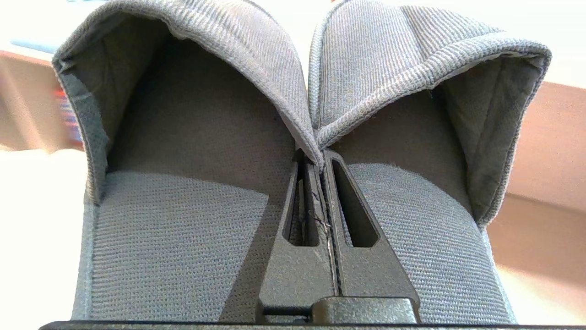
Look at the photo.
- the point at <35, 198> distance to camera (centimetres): 87.6
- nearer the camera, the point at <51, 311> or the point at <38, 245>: point at <51, 311>
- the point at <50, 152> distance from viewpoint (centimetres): 97.0
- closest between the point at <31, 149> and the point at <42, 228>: point at <42, 228>
